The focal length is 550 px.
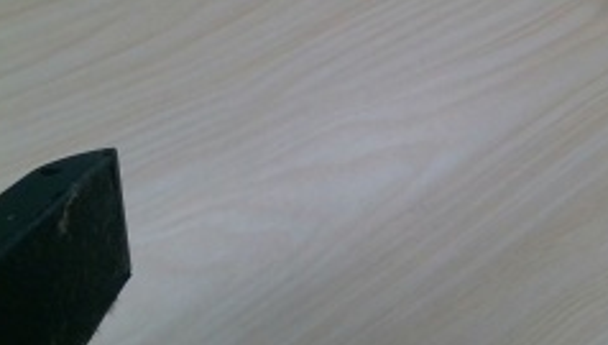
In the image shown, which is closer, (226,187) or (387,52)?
(226,187)

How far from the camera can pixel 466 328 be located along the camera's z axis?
0.606 feet

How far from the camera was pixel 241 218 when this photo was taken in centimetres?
20.8

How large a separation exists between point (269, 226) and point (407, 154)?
2.45 inches

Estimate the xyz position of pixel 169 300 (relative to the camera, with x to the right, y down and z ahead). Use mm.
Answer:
(-45, 43, 193)

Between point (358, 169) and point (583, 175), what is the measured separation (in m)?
0.090

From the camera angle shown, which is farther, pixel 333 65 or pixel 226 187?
pixel 333 65

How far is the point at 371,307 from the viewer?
0.621ft

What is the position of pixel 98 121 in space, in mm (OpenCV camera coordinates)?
(-84, -21, 232)

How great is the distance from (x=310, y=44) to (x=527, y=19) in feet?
0.355

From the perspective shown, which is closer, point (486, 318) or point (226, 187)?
point (486, 318)

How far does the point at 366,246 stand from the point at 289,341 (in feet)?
0.139

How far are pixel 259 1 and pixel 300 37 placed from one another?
0.032 m

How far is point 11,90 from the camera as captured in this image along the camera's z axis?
0.792 ft

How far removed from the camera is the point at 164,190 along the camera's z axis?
0.215 metres

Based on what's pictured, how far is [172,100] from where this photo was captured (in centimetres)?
23.7

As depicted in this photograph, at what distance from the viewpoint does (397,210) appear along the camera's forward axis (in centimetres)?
20.8

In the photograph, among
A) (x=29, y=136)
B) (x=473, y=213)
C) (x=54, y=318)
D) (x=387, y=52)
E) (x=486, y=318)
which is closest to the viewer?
(x=54, y=318)

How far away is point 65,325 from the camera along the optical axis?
0.078 m

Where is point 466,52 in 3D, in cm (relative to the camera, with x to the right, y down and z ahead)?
(7.5, -5.6, 24.9)

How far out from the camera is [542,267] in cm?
19.5

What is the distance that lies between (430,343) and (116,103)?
0.516 feet

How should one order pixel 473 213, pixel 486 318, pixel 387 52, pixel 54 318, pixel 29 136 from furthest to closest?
pixel 387 52, pixel 29 136, pixel 473 213, pixel 486 318, pixel 54 318
